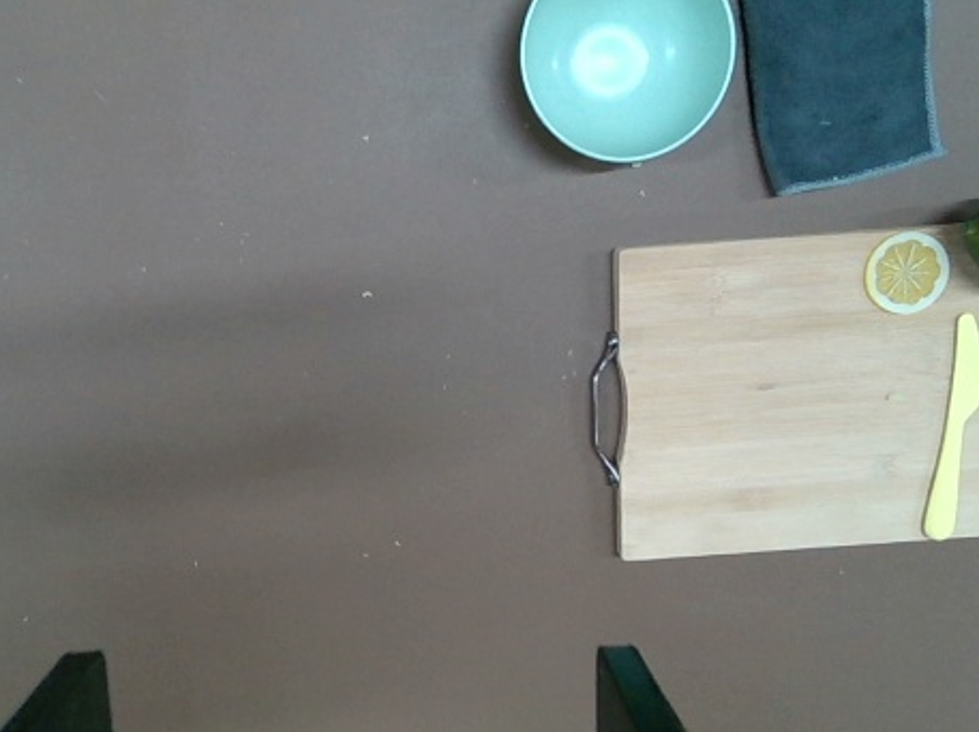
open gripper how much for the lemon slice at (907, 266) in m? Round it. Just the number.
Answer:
0.06
